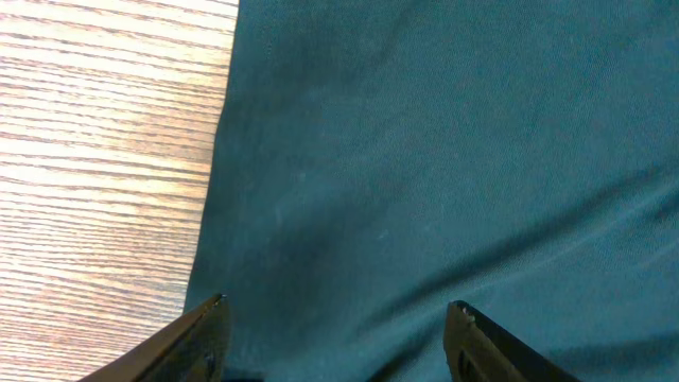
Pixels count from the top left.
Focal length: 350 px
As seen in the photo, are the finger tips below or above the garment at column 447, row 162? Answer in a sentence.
The finger tips appear below the garment at column 447, row 162 in the photo.
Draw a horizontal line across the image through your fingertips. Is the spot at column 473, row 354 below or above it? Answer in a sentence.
In the image, the spot at column 473, row 354 is below the fingertips.
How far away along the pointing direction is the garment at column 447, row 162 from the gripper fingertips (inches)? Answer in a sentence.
I'd say 4.2 inches.
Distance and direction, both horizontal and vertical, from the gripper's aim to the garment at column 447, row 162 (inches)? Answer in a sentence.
I'd say 2.3 inches right and 0.1 inches up.
